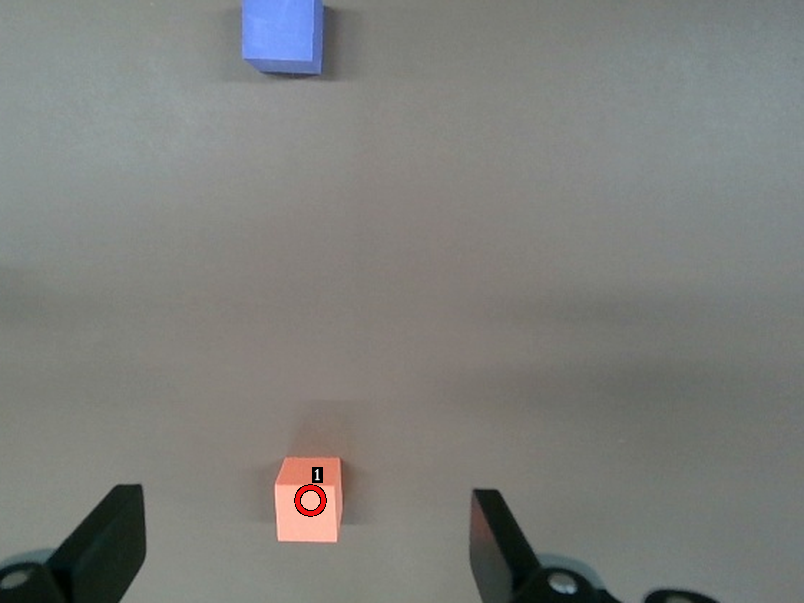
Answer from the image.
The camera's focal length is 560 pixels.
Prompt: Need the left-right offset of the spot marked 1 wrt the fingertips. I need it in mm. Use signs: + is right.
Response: -24

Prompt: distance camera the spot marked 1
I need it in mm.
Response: 548

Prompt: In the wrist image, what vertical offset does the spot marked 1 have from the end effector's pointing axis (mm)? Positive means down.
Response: 185

